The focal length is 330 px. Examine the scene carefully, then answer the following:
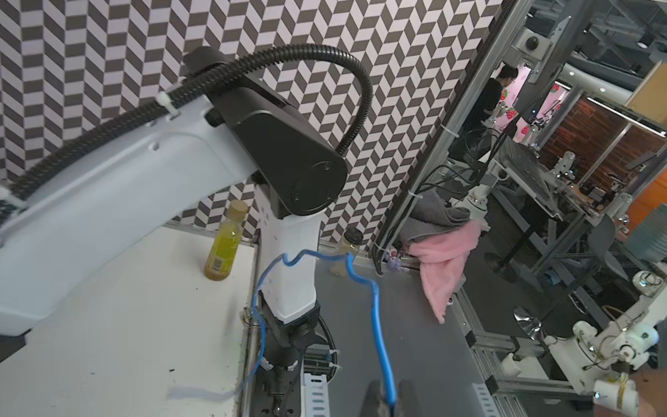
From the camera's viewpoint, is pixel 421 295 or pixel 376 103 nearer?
pixel 376 103

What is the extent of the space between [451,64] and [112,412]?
0.73 metres

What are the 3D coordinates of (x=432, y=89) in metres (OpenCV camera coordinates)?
(0.209, -0.226, 0.647)

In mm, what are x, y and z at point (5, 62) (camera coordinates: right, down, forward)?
(-490, -207, 584)

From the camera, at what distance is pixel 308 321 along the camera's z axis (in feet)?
1.50

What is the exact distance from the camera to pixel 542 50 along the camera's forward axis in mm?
554

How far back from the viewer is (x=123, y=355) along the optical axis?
494 millimetres

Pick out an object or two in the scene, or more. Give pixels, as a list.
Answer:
- blue cable (380, 337)

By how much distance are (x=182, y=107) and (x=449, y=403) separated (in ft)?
1.98

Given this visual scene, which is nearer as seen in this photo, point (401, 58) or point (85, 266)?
point (85, 266)

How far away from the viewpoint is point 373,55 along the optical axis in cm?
60.3

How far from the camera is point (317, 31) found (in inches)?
22.71

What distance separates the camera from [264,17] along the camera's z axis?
562 mm

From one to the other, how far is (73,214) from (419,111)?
59.7 cm

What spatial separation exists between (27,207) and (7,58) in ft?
1.76

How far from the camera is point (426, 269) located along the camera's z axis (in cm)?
76.4

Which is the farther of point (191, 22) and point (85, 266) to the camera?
point (191, 22)

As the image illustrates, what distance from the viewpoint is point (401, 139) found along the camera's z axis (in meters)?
0.70
